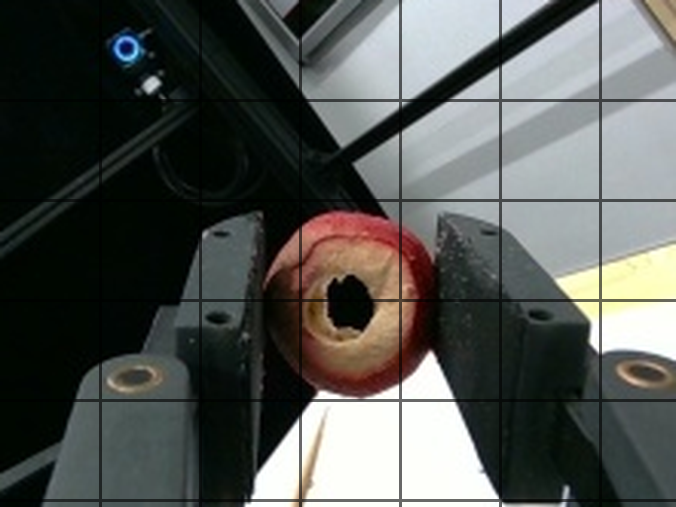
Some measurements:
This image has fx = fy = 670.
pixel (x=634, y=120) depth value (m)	1.47
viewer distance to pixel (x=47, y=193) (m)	1.32
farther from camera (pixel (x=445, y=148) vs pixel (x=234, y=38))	pixel (x=445, y=148)
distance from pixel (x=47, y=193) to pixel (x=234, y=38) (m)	0.54
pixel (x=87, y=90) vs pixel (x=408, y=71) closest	pixel (x=87, y=90)
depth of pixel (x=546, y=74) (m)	1.51
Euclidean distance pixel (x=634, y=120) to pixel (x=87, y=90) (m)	1.20
